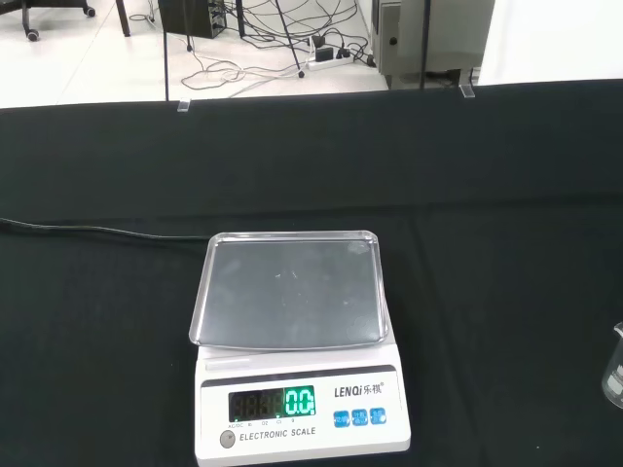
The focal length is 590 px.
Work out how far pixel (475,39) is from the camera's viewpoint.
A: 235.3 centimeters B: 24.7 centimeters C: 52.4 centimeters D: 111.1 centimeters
A: 235.3 centimeters
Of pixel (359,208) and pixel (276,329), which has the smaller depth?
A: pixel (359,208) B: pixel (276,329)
B: pixel (276,329)
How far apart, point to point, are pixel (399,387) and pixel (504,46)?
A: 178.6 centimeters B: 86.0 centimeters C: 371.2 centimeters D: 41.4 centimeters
A: 178.6 centimeters
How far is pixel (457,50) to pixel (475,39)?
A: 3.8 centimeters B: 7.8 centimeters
B: 7.8 centimeters
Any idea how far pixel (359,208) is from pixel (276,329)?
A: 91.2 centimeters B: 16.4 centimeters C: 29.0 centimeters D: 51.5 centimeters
C: 29.0 centimeters
